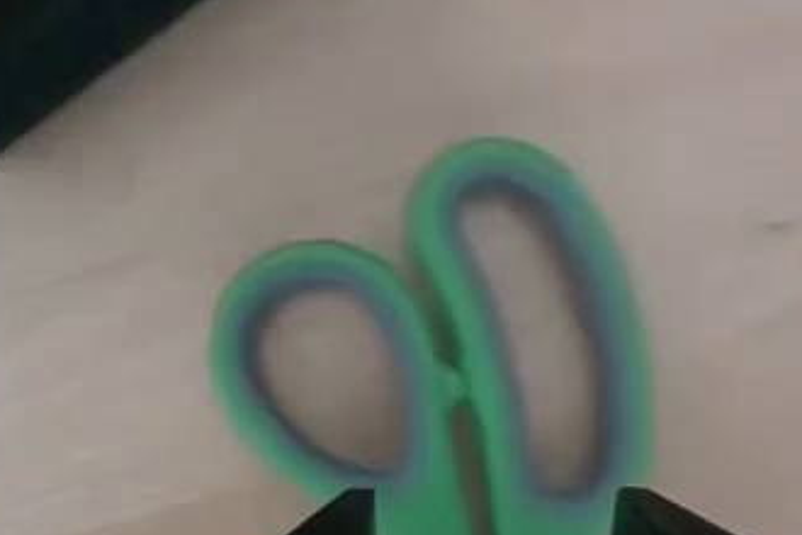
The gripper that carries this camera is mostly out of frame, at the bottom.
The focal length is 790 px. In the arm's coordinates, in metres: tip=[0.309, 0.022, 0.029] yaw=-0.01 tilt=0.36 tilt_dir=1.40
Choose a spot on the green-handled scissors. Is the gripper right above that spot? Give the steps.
Green-handled scissors: at (453, 378)
Going straight down, the gripper lands at: (449, 495)
Offset right in the picture ≈ 0.001 m
Offset up in the picture ≈ 0.020 m
Picture right, in the arm's axes = (cos(yaw), sin(yaw)) = (cos(-0.01), sin(-0.01)) = (1.000, -0.010)
Picture up, in the arm's axes = (-sin(yaw), cos(yaw)) = (0.010, 1.000)
Move = offset right × picture right + offset up × picture up = 0.001 × (1.000, -0.010) + 0.020 × (0.010, 1.000) = (0.001, 0.020) m
New position = tip + move = (0.309, 0.022) + (0.001, 0.020) = (0.310, 0.042) m
Distance to move = √(0.001² + 0.020²) = 0.02002 m
Lined up (within 0.02 m)? 0.02002 ≥ 0.02, so no
